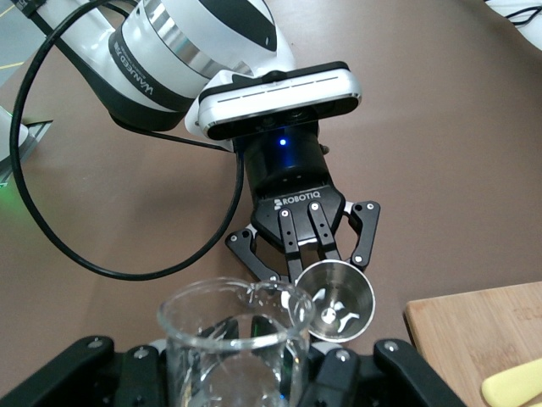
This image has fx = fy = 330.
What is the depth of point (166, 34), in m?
0.28
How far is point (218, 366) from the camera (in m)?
0.10
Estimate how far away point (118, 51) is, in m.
0.30
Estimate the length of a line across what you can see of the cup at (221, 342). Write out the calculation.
Real size ≈ 4.8 cm
Edges: (167, 342), (309, 342)
Apparent size = 309 − 167 = 142 px
